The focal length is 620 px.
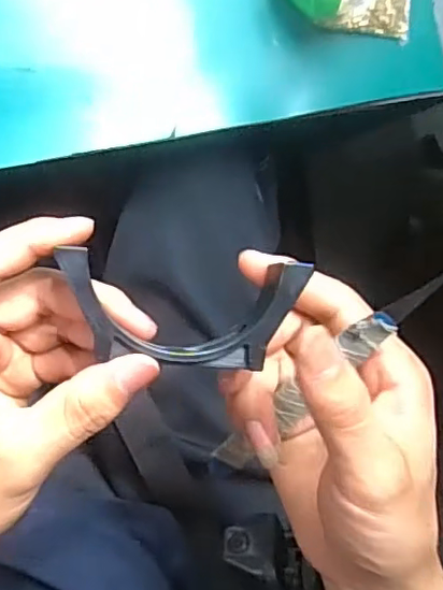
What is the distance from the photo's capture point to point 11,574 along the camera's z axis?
397 millimetres

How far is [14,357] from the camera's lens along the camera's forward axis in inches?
9.83

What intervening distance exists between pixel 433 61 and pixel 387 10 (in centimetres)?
5.5

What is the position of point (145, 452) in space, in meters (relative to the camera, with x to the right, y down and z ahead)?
(-0.058, 0.115, 0.458)

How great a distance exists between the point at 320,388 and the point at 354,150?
830mm

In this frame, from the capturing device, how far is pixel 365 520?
233 mm

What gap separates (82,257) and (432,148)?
95.7 cm

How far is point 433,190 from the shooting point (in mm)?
1085

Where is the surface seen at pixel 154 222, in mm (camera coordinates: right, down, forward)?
(-54, -56, 475)

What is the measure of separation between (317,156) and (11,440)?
84.7 cm

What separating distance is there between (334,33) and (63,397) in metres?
0.36

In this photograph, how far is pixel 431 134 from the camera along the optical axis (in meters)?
1.05

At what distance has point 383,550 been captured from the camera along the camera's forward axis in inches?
9.39

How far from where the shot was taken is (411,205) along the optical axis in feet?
3.52

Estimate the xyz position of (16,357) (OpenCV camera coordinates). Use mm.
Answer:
(-86, 26, 250)

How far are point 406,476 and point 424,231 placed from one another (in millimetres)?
907

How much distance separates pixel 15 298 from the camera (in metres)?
0.23

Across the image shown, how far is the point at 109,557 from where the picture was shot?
410 mm
